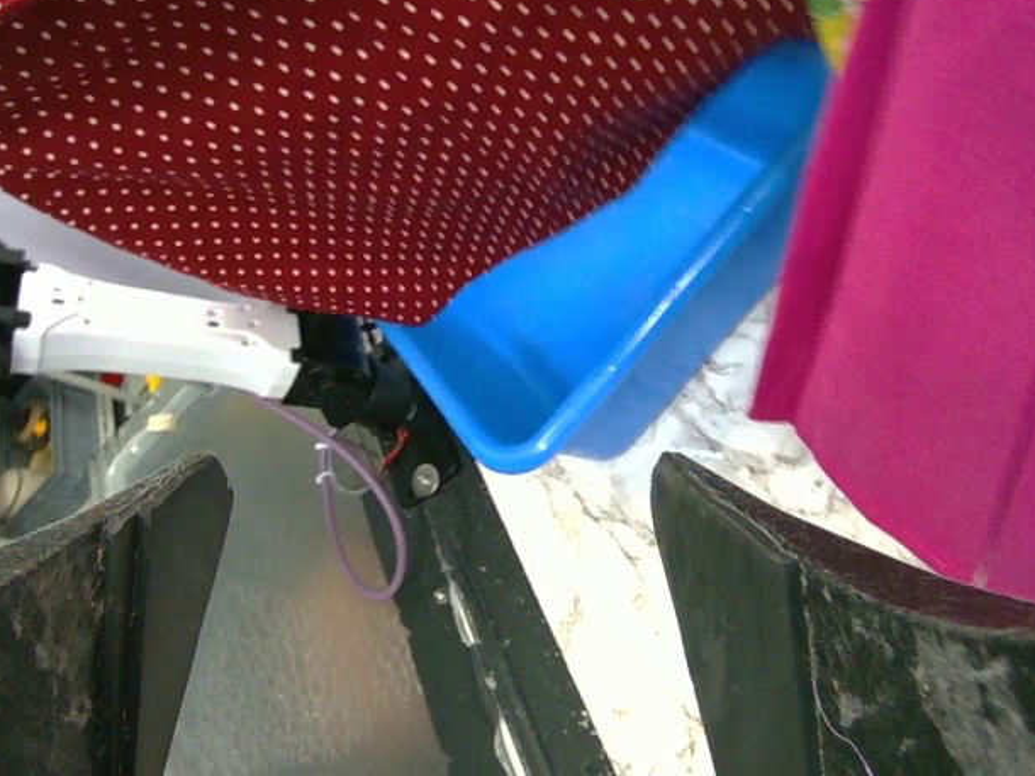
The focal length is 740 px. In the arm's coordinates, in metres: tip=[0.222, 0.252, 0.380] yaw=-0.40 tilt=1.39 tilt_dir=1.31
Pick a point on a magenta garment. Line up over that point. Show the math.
Magenta garment: pixel (969, 377)
Where the gripper would land: (850, 640)
Gap right in the picture ≈ 0.092 m
Gap up in the picture ≈ 0.021 m
Picture right, in the arm's axes = (cos(yaw), sin(yaw)) = (cos(-0.40), sin(-0.40)) = (0.921, -0.389)
Picture up, in the arm's axes = (-sin(yaw), cos(yaw)) = (0.389, 0.921)
Move = gap right × picture right + gap up × picture up = 0.092 × (0.921, -0.389) + 0.021 × (0.389, 0.921) = (0.093, -0.016) m
Goal = tip + move = (0.222, 0.252) + (0.093, -0.016) = (0.315, 0.236) m
Distance to move = √(0.093² + (-0.016)²) = 0.094 m
Lined up before moving (within 0.02 m)? 0.094 ≥ 0.02, so no
